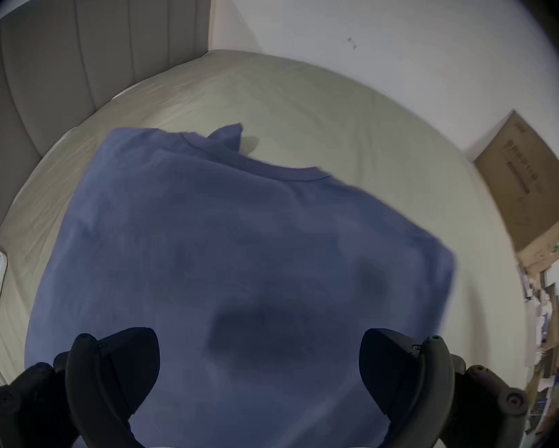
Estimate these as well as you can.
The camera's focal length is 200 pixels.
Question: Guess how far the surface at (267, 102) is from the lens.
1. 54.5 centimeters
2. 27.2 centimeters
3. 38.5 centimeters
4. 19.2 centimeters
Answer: 2.

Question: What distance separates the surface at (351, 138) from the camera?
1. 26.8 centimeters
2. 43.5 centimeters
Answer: 1.

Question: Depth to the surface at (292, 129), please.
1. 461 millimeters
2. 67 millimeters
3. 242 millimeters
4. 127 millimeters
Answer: 3.

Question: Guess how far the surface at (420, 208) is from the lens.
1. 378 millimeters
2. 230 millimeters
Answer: 2.

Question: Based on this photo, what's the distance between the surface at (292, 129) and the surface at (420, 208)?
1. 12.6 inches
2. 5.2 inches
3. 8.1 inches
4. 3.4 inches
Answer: 3.

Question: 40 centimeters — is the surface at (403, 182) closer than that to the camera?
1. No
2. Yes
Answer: 2.

